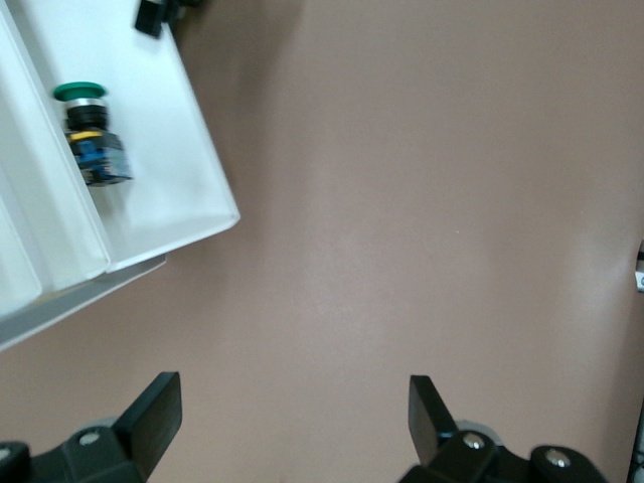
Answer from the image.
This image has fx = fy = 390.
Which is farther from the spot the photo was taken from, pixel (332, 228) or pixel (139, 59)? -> Pixel (332, 228).
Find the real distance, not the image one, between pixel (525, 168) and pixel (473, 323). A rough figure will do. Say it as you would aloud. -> Nineteen centimetres.
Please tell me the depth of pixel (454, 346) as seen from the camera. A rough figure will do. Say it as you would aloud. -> Forty-six centimetres.
